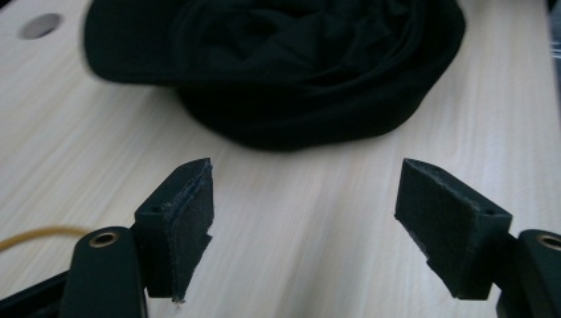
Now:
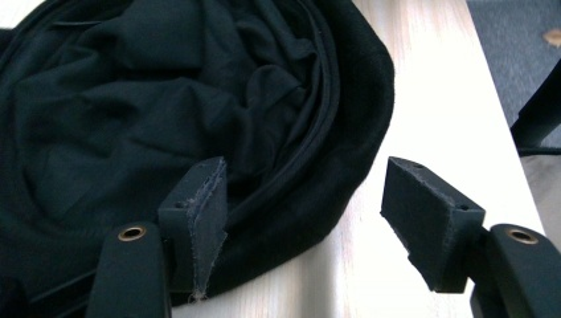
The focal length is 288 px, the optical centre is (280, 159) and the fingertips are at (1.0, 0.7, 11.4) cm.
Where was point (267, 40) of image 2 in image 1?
[377, 2]
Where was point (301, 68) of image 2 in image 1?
[397, 21]
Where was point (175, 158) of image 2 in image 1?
[297, 59]
